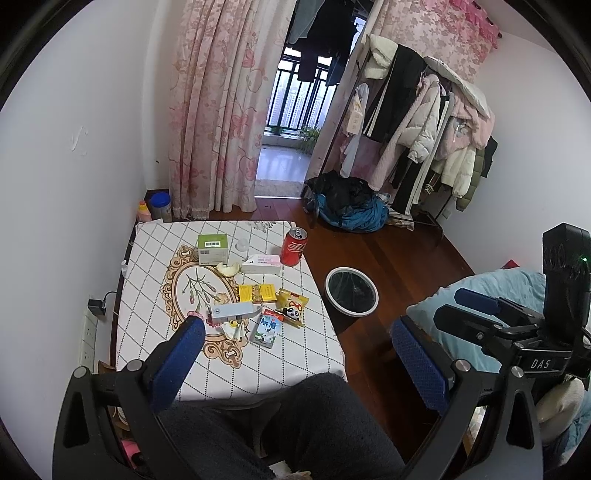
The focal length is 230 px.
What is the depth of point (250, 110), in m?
1.111
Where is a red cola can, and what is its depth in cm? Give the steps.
Pixel: (294, 246)
Edges: (287, 266), (299, 227)
Span in the image = √((299 - 287)² + (266 - 227)²) = 41 px
Actual span ≈ 12.5 cm
Distance = focal length · actual span / span in the image = 230 · 12.5 / 41 = 70.1 cm
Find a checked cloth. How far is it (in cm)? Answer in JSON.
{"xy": [148, 295], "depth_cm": 50.0}
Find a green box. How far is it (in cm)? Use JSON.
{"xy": [212, 249], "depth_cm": 59.1}
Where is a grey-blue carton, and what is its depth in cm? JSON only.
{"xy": [233, 311], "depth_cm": 51.6}
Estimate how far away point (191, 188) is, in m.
1.242
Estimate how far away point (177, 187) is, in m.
1.192
